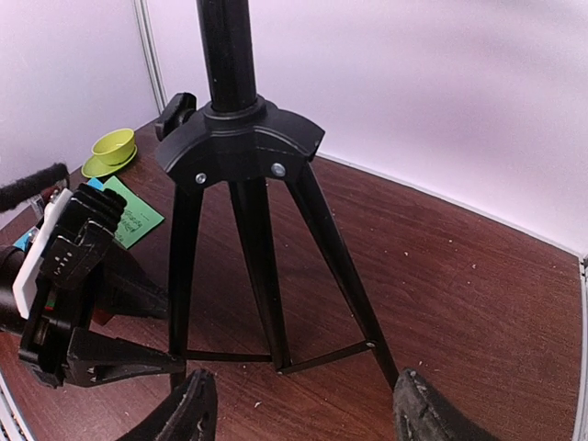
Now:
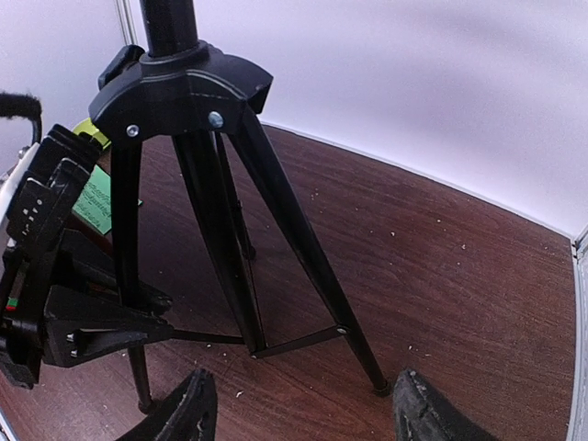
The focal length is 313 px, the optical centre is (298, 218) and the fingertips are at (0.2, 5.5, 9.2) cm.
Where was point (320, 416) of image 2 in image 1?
[333, 426]
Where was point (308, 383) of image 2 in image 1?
[323, 395]
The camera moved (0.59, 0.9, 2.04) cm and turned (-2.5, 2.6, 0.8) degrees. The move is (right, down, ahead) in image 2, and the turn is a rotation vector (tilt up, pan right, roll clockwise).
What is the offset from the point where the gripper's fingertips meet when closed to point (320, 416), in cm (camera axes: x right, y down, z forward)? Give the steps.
Same point in image 1: (333, 426)
Lens distortion: too large to triangulate
Estimated depth ≈ 27.2 cm
Right of the camera ≈ 2.2 cm
Down from the camera ≈ 20.1 cm
From the fingertips = (right, down, depth) − fingertips = (2.2, 20.1, 27.2) − (0.2, 5.5, 9.2) = (2.0, 14.6, 18.0) cm
Between the fingers? no
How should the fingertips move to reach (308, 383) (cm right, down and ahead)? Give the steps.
Same point in image 1: (323, 395)
Lens distortion: too large to triangulate
Estimated depth ≈ 29.7 cm
Right of the camera ≈ 1.0 cm
Down from the camera ≈ 17.3 cm
From the fingertips = (right, down, depth) − fingertips = (1.0, 17.3, 29.7) − (0.2, 5.5, 9.2) = (0.8, 11.8, 20.5) cm
Between the fingers? no
